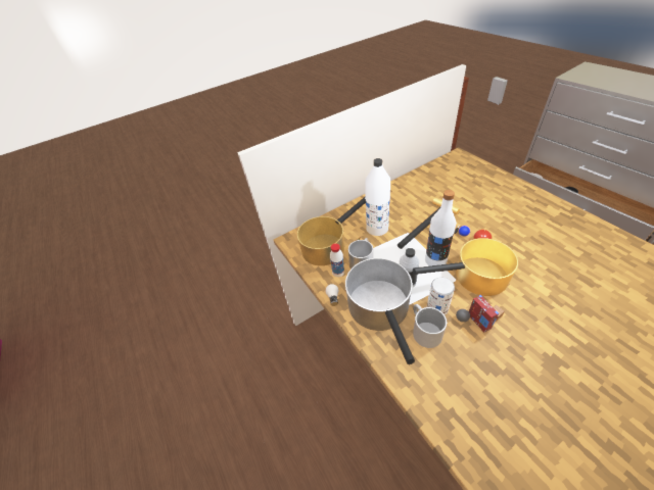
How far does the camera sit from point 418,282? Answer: roughly 114.2 centimetres
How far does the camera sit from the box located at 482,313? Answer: roughly 96.2 centimetres
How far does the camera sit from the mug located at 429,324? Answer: roughly 102.6 centimetres
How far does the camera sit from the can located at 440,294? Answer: roughly 96.0 centimetres
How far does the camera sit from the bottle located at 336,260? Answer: roughly 113.0 centimetres
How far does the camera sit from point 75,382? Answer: roughly 182.6 centimetres
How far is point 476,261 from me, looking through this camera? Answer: roughly 117.2 centimetres
